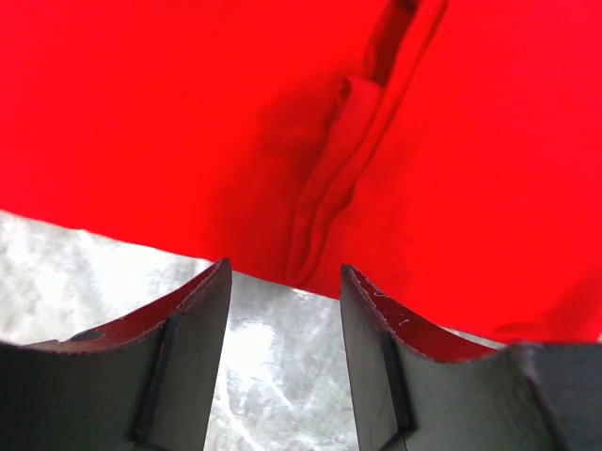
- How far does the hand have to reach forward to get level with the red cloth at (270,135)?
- The red cloth at (270,135): 6.4cm.
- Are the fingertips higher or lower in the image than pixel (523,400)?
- In the image, the fingertips appear higher than pixel (523,400).
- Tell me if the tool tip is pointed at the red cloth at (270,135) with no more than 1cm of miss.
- no
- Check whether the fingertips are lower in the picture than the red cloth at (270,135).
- Yes.
